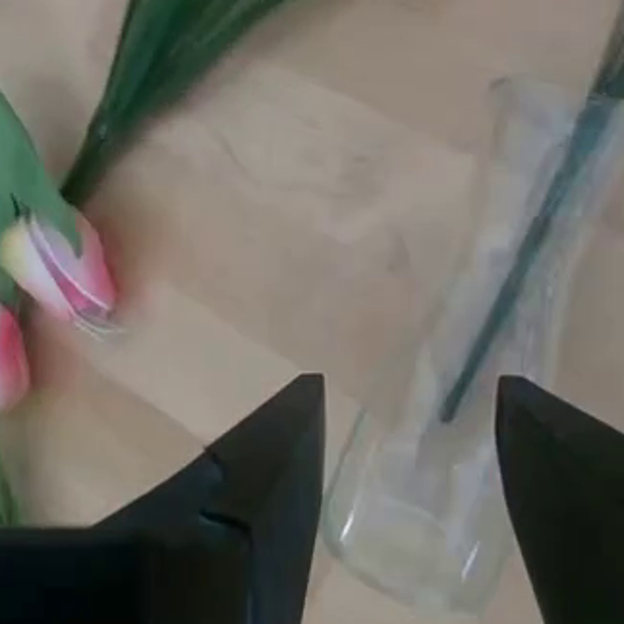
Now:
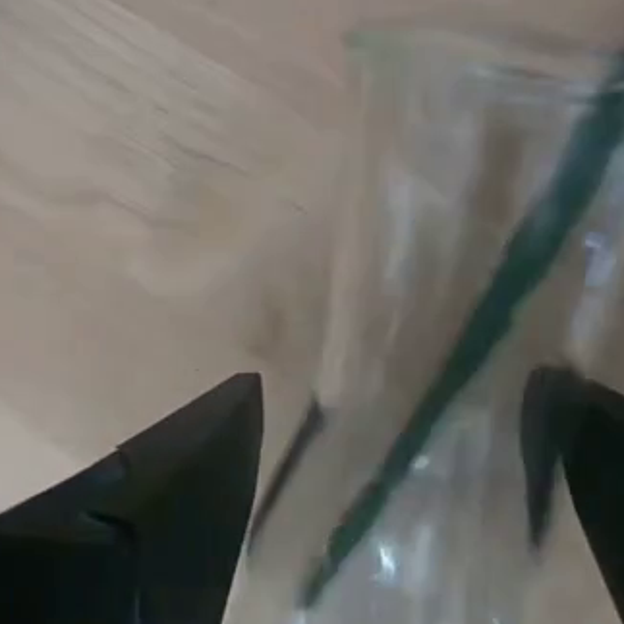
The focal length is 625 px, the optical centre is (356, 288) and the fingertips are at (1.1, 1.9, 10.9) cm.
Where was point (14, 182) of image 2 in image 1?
[252, 181]
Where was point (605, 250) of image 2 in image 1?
[584, 215]
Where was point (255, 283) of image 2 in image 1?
[392, 229]
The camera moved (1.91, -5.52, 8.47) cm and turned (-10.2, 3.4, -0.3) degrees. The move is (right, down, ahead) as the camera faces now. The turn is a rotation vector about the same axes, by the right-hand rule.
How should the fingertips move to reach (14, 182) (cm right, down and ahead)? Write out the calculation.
In image 1: (252, 181)
Lens distortion: small
With the camera's turn undone = (252, 181) rotated by (10.2, -3.4, 0.3) degrees = (208, 59)
Disparity in x = 208 - 14 = 194 px
Pixels from centre = 208 - 356 = -148 px
Depth = (focal length · move right - pixels from centre · move ahead) / disparity = (625 · 1.91 - (-148) · 8.47) / 194 = (1193.75 - (-1253.56)) / 194 = 2447.31 / 194 = 12.6 cm
Right of the camera = (x - centre x) · depth / focal length = (14 - 356) · 12.6 / 625 = -6.9 cm
Down from the camera = (y - centre y) · depth / focal length = (182 - 288) · 12.6 / 625 = -2.1 cm
Offset = (right, down, depth) - fingertips = (-6.9, -2.1, 12.6) - (1.1, 1.9, 10.9) = (-8.0, -4.0, 1.7) cm
Would closing now pinch that exact spot? no
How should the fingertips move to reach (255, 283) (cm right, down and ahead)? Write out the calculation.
In image 1: (392, 229)
Lens distortion: small
With the camera's turn undone = (392, 229) rotated by (10.2, -3.4, 0.3) degrees = (356, 114)
Disparity in y = 114 - 283 = -169 px
Pixels from centre = 114 - 288 = -174 px
Depth = (focal length · move down - pixels from centre · move ahead) / disparity = (625 · (-5.52) - (-174) · 8.47) / (-169) = (-3450 - (-1473.78)) / (-169) = -1976.22 / (-169) = 11.7 cm
Right of the camera = (x - centre x) · depth / focal length = (255 - 356) · 11.7 / 625 = -1.9 cm
Down from the camera = (y - centre y) · depth / focal length = (283 - 288) · 11.7 / 625 = -0.1 cm
Offset = (right, down, depth) - fingertips = (-1.9, -0.1, 11.7) - (1.1, 1.9, 10.9) = (-3.0, -2.0, 0.8) cm
Would closing now pinch that exact spot? maybe
